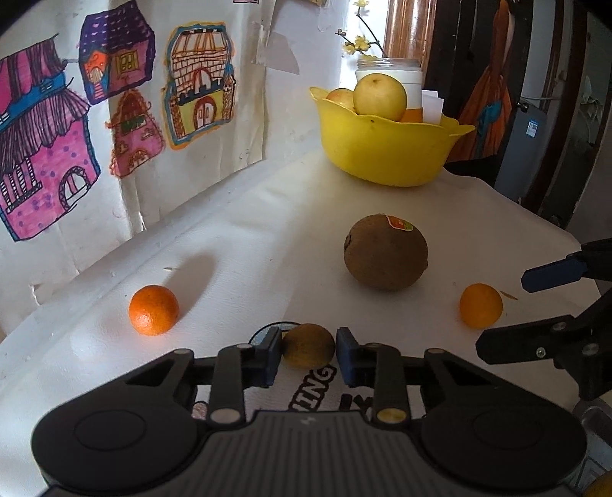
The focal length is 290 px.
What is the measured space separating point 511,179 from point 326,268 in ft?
5.914

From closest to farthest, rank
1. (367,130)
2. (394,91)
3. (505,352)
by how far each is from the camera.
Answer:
(505,352), (394,91), (367,130)

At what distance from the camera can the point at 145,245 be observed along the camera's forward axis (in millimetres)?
202

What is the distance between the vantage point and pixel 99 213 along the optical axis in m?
0.147

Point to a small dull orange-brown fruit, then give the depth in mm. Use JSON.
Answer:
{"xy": [308, 345], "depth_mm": 146}

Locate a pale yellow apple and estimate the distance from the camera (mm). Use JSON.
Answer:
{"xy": [379, 97], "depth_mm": 231}

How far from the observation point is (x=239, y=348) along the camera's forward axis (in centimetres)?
10.5

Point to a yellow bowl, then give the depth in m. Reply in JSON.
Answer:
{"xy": [382, 152], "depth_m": 0.286}

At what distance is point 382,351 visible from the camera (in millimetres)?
97

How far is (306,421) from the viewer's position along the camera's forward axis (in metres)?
0.055

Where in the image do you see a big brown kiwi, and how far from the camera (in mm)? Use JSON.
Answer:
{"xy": [385, 252], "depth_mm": 185}

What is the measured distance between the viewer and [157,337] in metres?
0.161

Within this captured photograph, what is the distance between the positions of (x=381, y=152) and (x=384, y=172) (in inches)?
1.18

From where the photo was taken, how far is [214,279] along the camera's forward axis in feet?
0.670

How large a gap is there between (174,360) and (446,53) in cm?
72.0

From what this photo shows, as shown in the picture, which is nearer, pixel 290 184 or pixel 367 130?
pixel 367 130

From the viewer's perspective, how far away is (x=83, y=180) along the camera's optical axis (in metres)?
0.129

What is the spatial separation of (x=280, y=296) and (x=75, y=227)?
151mm

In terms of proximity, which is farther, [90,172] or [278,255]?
[278,255]

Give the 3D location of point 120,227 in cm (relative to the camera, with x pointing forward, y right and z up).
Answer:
(16.6, -13.2, 2.7)

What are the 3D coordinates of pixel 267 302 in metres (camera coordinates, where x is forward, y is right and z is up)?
(0.194, -0.029, -0.026)
